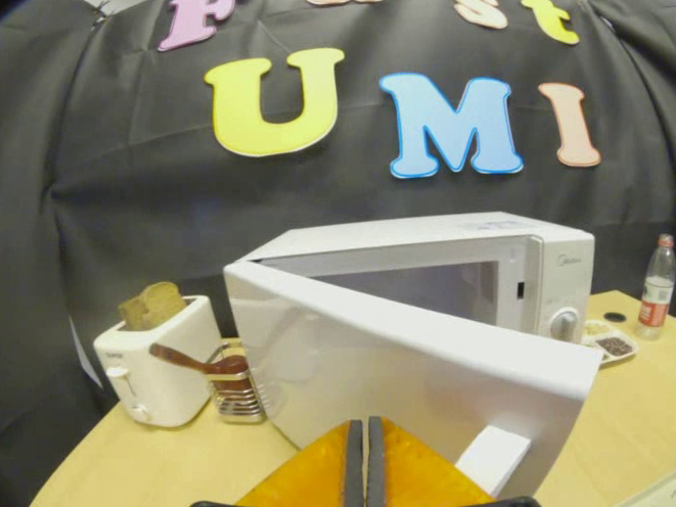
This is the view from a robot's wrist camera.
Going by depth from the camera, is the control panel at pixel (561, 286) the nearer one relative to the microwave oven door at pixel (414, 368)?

No

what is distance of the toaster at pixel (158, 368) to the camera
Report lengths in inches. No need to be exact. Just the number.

15

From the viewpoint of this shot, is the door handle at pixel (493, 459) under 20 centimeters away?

Yes

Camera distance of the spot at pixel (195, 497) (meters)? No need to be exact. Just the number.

0.26

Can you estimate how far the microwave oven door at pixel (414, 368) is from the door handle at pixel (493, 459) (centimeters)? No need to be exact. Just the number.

6

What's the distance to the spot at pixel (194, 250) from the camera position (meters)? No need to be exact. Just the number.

0.75

